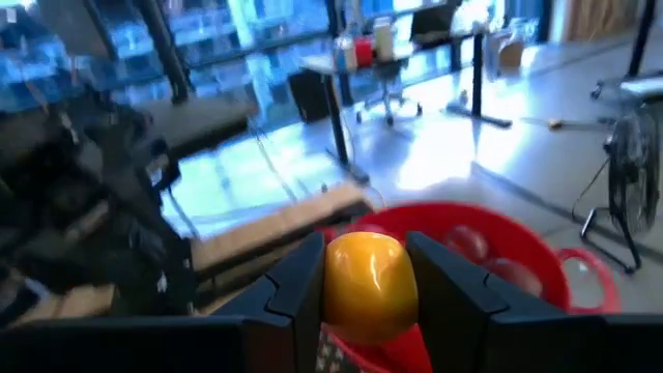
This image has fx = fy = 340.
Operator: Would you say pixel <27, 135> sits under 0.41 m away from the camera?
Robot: Yes
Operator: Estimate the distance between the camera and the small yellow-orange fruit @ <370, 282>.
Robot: 0.086 m
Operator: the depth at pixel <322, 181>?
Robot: 2.541 m
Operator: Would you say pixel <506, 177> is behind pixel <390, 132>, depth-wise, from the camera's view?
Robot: No
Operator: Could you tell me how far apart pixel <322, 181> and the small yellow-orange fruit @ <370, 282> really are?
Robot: 2.459 m
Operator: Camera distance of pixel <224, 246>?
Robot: 0.619 m
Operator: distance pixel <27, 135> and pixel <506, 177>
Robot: 2.280 m
